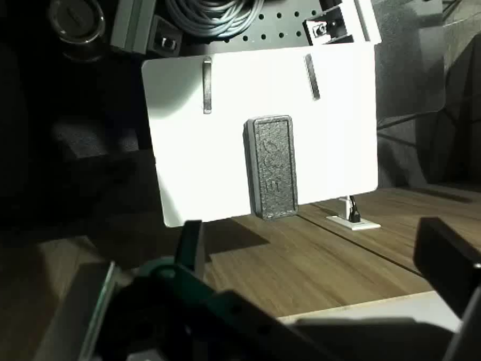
A speaker who always confuses left and right asks for 'the left one' of the plug and the dark grey block-shaped eraser in this picture. Which do they actually want, the dark grey block-shaped eraser or the plug?
Answer:
the plug
A graduated filter darkens the photo progressively toward its top edge. Which of the plug or the dark grey block-shaped eraser gets darkened more?
Answer:
the dark grey block-shaped eraser
Would a right-to-left scan of this photo reach the plug before the dark grey block-shaped eraser?
Answer:
yes
Is it false that the dark grey block-shaped eraser is closer to the camera than the plug?
Answer:
no
If the plug and the dark grey block-shaped eraser swapped places, would the plug end up closer to the camera than it is now?
Answer:
yes
